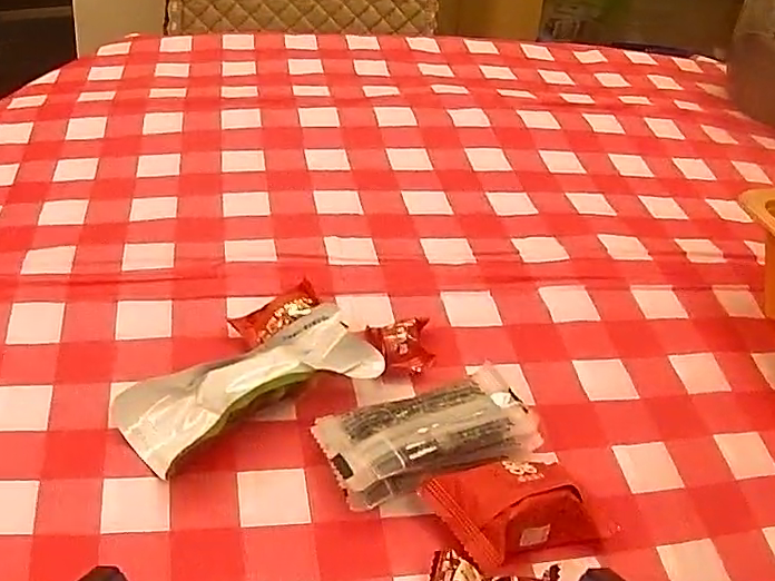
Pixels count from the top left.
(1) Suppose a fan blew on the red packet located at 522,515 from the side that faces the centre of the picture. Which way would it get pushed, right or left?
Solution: right
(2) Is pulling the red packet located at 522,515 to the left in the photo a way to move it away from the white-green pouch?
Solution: no
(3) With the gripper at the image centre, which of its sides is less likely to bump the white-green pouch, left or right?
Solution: right
